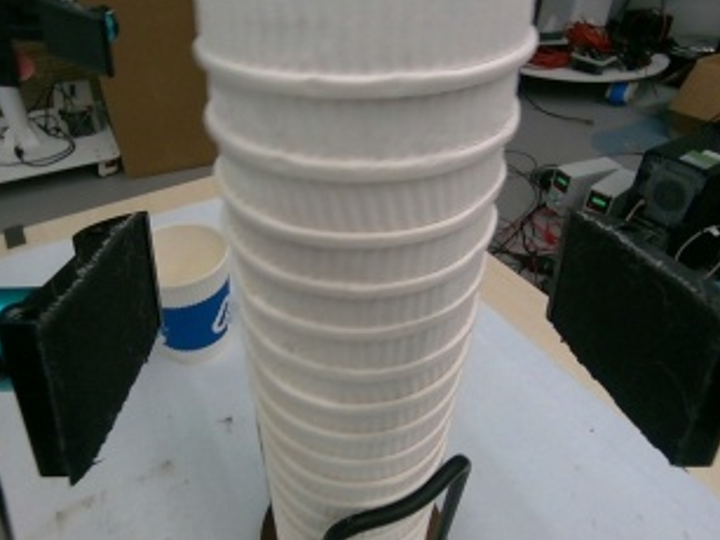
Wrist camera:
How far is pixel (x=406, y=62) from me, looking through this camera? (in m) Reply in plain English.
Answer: Pixel (x=406, y=62) has a depth from the camera of 0.090 m.
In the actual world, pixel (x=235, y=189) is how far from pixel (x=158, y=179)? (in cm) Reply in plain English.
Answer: The Euclidean distance from pixel (x=235, y=189) to pixel (x=158, y=179) measures 201.4 cm.
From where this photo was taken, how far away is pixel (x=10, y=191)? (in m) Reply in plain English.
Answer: Pixel (x=10, y=191) appears at a camera distance of 1.837 m.
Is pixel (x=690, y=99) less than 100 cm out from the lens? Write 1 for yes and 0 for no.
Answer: 0
